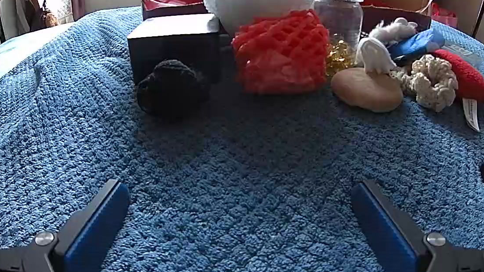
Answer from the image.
Quick one: is the black knitted ball under 9 cm wide? Write 1 for yes and 0 for no.
=> 1
Estimate the camera's range to the cream crochet scrunchie.
=> The camera is 16.1 cm from the cream crochet scrunchie.
How far are the black box at (173,47) and the blue blanket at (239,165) from each other?
=> Straight line: 10.3 cm.
